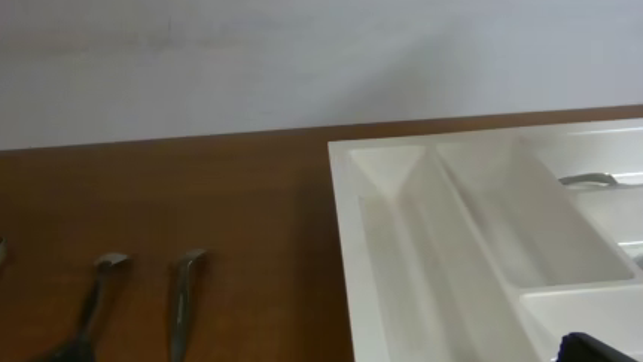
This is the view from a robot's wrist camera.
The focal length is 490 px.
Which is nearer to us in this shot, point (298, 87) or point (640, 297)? point (640, 297)
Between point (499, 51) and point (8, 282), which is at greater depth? point (499, 51)
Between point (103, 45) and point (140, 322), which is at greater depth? point (103, 45)
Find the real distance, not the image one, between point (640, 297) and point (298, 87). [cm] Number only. 42.9
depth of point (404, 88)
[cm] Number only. 60.4
